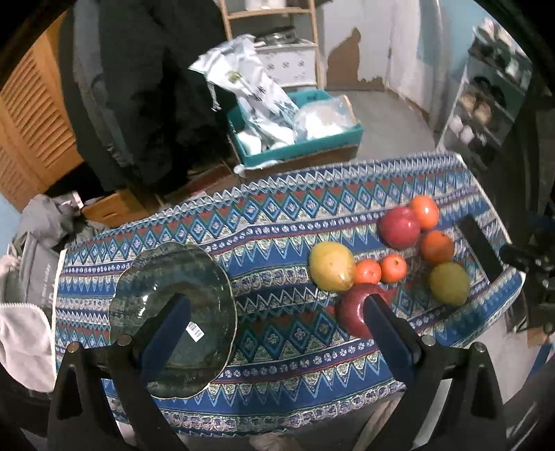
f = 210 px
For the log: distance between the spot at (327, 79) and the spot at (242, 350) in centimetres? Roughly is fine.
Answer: 178
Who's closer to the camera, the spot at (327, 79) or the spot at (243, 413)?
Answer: spot at (243, 413)
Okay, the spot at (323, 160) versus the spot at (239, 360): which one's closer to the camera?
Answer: spot at (239, 360)
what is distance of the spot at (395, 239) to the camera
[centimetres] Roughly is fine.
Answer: 30
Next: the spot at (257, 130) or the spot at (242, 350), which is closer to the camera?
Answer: spot at (242, 350)
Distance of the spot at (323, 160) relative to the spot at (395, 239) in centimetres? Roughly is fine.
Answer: 34
